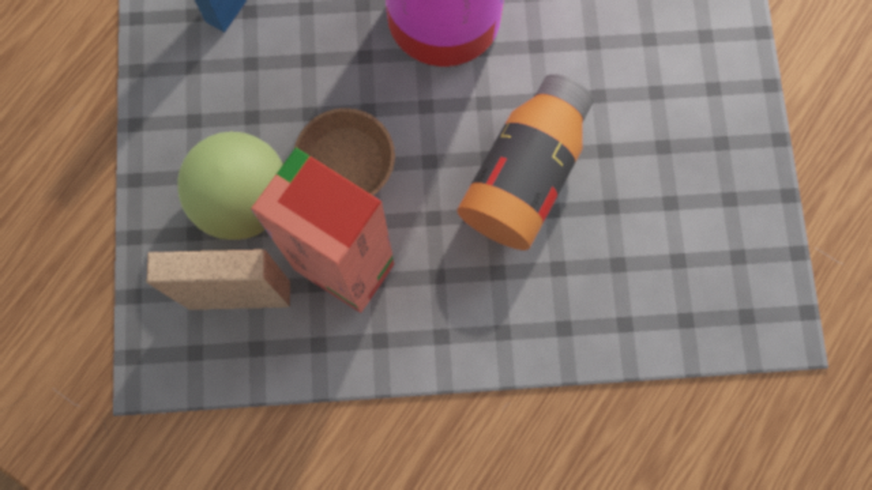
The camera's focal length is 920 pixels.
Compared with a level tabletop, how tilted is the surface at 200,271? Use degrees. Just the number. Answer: 1
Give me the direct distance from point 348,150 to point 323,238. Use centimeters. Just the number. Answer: 15
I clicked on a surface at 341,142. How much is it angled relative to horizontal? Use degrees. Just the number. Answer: 0
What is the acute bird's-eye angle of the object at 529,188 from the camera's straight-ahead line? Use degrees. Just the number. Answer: 28
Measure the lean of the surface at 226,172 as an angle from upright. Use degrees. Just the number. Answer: 83
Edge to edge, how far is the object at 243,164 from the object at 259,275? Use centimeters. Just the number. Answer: 2
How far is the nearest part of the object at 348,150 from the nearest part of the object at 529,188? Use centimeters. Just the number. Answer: 4
